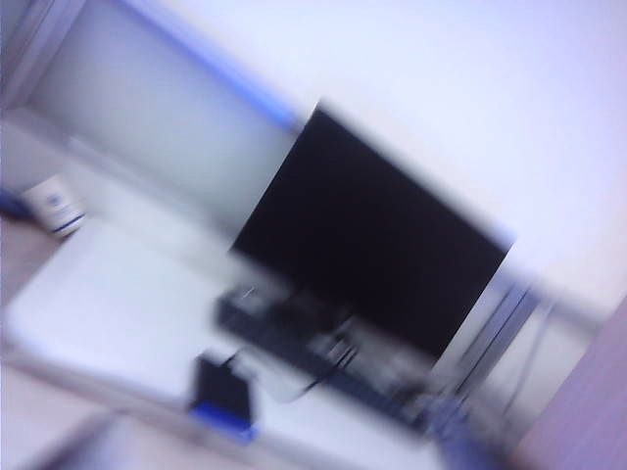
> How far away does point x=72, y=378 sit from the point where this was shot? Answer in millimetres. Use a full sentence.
The estimated depth of point x=72, y=378 from the camera is 460 millimetres.
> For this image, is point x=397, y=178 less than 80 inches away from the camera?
Yes
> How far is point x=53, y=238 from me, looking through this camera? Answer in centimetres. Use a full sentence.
Along the camera's viewing axis, point x=53, y=238 is 77.4 centimetres out.
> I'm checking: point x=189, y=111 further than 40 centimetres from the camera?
Yes
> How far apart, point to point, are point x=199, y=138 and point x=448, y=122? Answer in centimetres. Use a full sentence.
As the crow flies, point x=199, y=138 to point x=448, y=122 is 55.9 centimetres.
